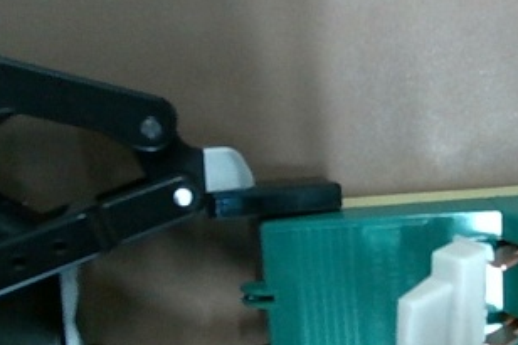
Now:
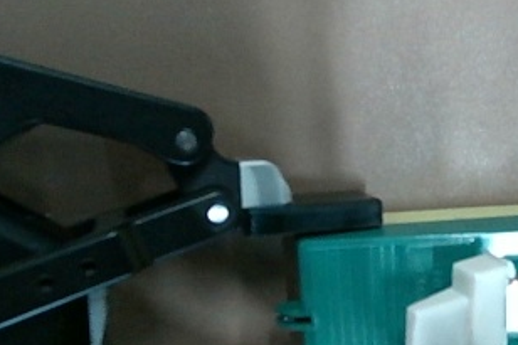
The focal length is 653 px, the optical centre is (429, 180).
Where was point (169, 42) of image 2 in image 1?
[137, 37]
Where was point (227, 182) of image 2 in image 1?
[192, 168]
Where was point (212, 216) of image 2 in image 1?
[177, 199]
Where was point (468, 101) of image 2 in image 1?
[425, 91]
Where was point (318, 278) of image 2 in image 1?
[280, 258]
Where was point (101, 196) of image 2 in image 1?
[75, 184]
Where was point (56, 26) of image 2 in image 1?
[29, 22]
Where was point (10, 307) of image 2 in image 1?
out of view
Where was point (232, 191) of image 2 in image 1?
[197, 175]
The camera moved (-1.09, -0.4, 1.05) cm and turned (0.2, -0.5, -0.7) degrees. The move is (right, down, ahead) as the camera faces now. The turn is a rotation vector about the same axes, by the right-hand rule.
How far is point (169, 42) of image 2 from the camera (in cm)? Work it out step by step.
Same point in image 1: (137, 37)
Lens distortion: small
Without the rotation = (137, 37) rotated by (-0.2, 0.5, 0.7) degrees = (146, 36)
Shift in x = 146 - 169 = -23 px
Pixels from centre = 146 - 429 = -283 px
Depth = (focal length × move right - pixels from centre × move ahead) / shift = (653 × (-1.09) - (-283) × 1.05) / (-23) = (-711.77 - (-297.15)) / (-23) = -414.62 / (-23) = 18.0 cm
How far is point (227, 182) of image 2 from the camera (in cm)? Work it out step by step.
Same point in image 1: (192, 168)
Lens distortion: small
Without the rotation = (192, 168) rotated by (-0.2, 0.5, 0.7) degrees = (199, 167)
Shift in x = 199 - 227 = -28 px
Pixels from centre = 199 - 429 = -230 px
Depth = (focal length × move right - pixels from centre × move ahead) / shift = (653 × (-1.09) - (-230) × 1.05) / (-28) = (-711.77 - (-241.5)) / (-28) = -470.27 / (-28) = 16.8 cm
